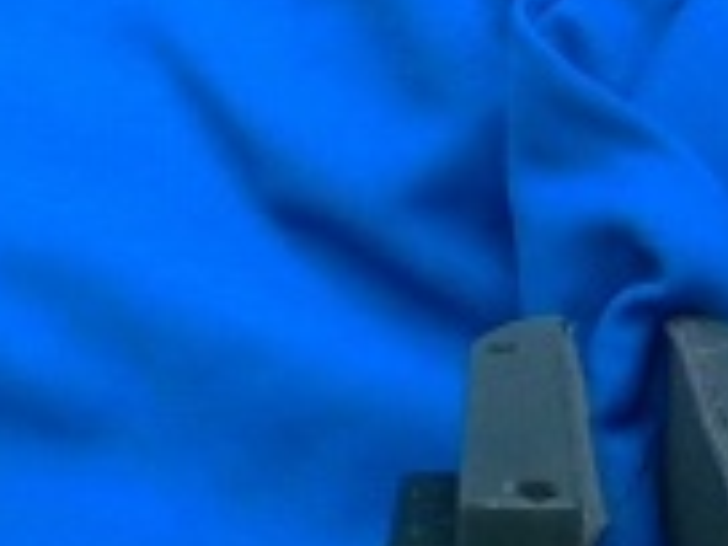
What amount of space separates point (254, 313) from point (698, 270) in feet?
0.13

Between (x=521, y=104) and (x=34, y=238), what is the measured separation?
4.5 cm

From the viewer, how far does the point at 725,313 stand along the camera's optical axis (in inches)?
3.78

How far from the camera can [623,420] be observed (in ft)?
0.32

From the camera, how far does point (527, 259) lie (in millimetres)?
105

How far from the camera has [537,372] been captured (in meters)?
0.09

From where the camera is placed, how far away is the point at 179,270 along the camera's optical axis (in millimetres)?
109

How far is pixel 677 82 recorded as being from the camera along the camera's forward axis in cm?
10.8

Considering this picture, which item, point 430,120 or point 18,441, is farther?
point 430,120

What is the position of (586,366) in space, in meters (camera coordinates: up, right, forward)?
(-0.008, 0.020, 0.100)

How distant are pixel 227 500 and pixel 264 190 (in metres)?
0.04

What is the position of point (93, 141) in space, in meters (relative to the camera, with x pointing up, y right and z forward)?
(0.013, -0.027, 0.123)

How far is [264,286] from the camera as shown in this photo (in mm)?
112

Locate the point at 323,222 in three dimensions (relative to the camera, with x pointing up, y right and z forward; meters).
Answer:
(0.005, -0.004, 0.119)

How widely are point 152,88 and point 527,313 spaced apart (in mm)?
51

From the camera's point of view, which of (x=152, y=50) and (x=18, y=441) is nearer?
(x=18, y=441)

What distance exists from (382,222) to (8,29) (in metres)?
0.05

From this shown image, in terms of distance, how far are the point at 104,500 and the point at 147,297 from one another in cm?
1.9

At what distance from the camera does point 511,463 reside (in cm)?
7.7

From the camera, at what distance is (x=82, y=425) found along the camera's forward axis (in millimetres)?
99
